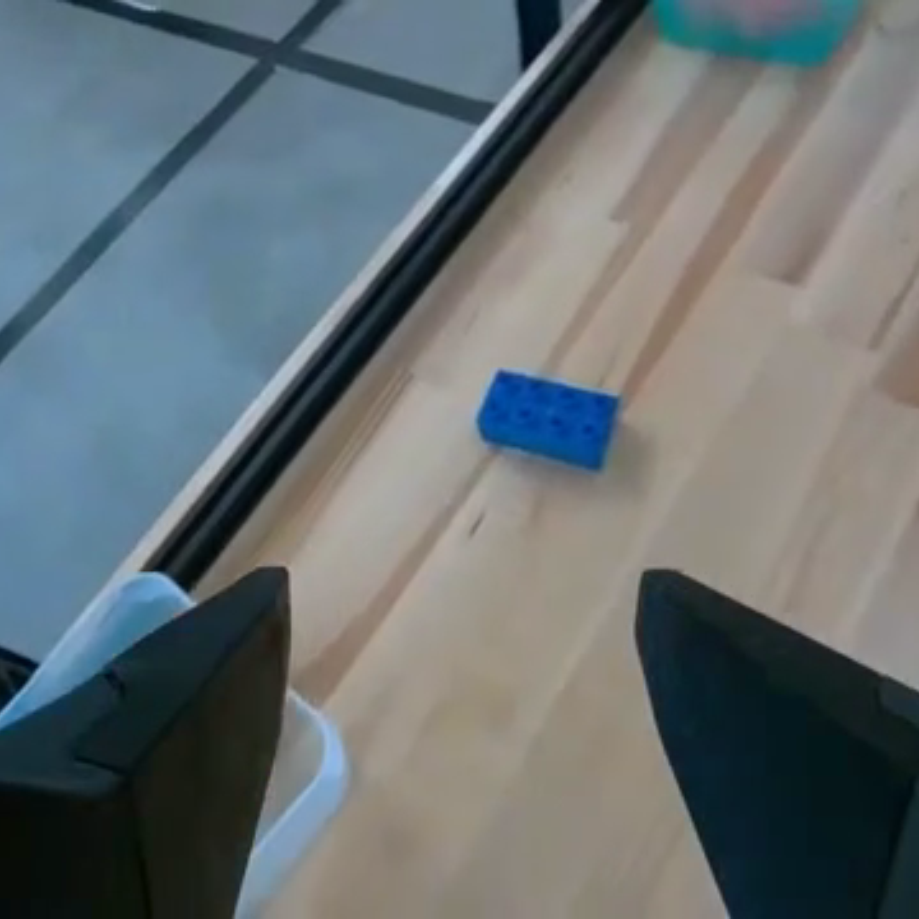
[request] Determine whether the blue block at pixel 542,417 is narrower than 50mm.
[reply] Yes.
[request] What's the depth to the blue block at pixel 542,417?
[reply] 406mm.
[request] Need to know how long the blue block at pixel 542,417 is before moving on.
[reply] 64mm.
